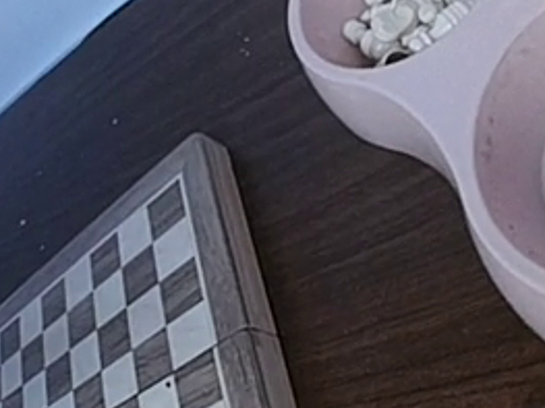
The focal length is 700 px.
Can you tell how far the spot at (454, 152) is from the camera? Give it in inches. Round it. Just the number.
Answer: 11
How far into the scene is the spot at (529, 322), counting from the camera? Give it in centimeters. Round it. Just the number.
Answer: 26
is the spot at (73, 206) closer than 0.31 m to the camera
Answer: no
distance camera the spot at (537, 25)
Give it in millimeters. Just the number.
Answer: 268
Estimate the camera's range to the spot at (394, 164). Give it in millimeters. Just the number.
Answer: 356
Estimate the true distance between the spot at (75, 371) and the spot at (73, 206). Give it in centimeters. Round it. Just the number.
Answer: 17
